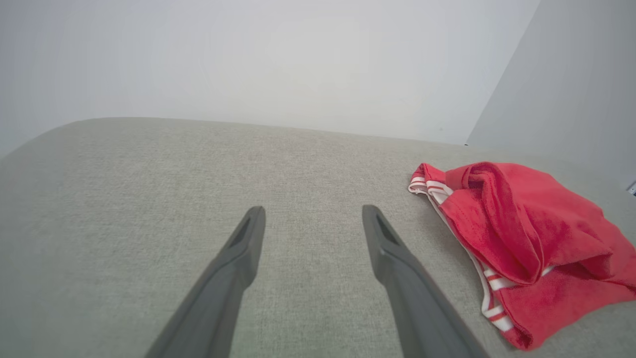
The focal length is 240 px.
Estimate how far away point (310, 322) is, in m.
0.16
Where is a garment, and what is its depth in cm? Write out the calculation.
Pixel: (526, 248)
Opposite edges: (487, 161), (580, 317)
Size in pixels = √((580 − 487)² + (317 − 161)²) = 182 px
True size ≈ 14.4 cm
Distance from the camera = focal length × true size ÷ size in pixels = 240 × 14.4 ÷ 182 = 19.0 cm
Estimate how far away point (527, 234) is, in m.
0.18
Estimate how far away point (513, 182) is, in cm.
22.0
